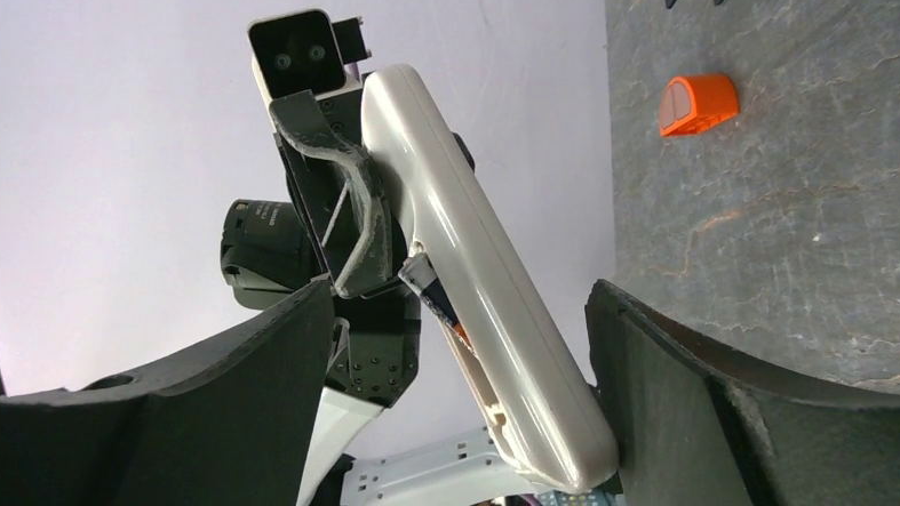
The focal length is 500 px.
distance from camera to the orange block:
34.7 centimeters
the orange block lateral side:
right
